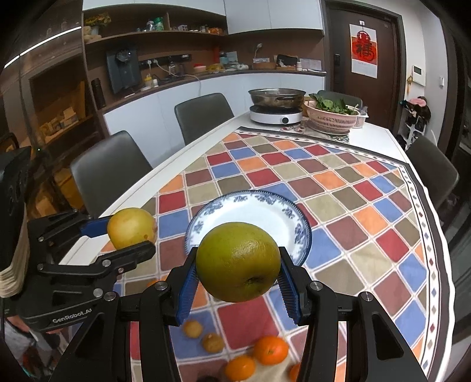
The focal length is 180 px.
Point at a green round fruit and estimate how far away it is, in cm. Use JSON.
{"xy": [238, 257], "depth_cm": 8.4}
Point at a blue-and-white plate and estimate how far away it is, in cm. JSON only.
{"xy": [267, 210], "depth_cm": 35.2}
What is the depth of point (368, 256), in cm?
24.7
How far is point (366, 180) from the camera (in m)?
0.40
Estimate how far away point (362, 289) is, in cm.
20.8
